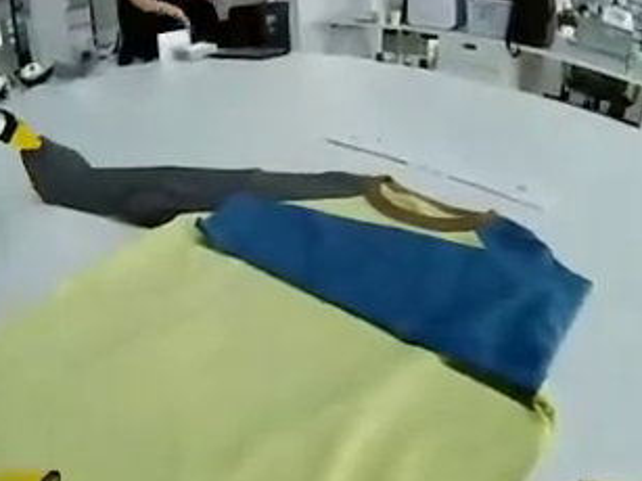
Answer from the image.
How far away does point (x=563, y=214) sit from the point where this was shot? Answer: 42.8cm.
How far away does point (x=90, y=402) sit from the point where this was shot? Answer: 22.8cm.
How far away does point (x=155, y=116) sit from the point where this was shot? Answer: 74.8cm.
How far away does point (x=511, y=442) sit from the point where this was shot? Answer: 20.7cm.
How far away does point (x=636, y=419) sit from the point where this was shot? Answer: 20.9cm.
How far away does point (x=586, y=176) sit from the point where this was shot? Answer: 52.5cm.
